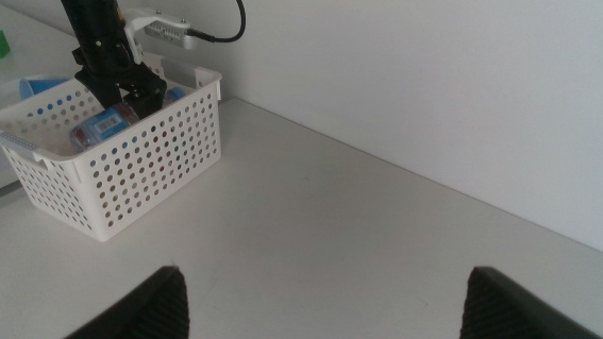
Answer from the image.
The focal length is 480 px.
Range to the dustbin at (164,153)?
658 millimeters

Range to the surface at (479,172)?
659 millimeters

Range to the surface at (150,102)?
617 millimeters

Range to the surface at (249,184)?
750 millimeters

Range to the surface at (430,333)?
516 millimeters

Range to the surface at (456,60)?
602 millimeters

